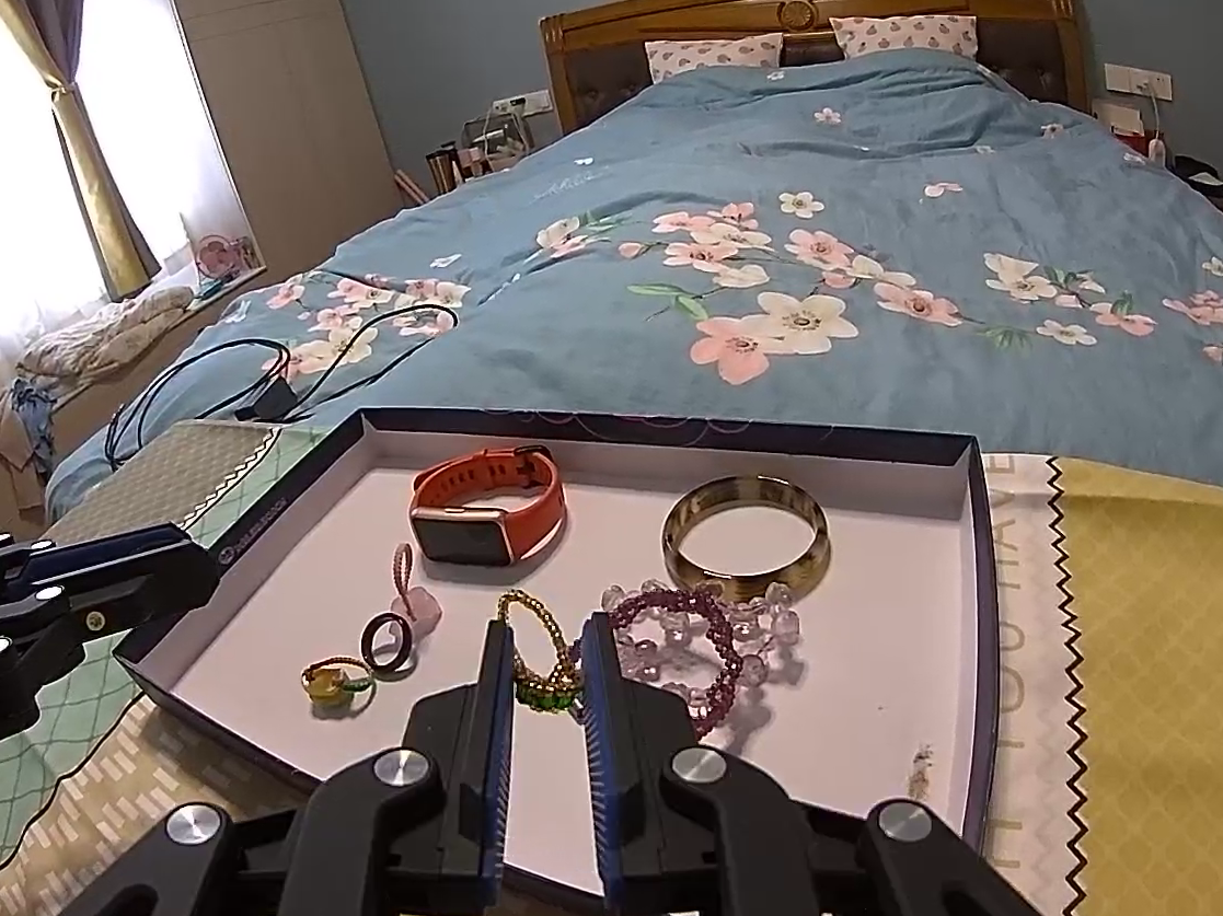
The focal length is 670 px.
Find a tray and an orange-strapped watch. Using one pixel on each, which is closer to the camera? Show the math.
Tray: at (888, 693), depth ≈ 17.4 cm
Orange-strapped watch: at (450, 535), depth ≈ 26.4 cm
Comparison: 17.4 < 26.4
Answer: tray
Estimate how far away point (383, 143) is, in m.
2.70
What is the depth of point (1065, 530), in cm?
19.2
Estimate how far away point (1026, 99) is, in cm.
121.8
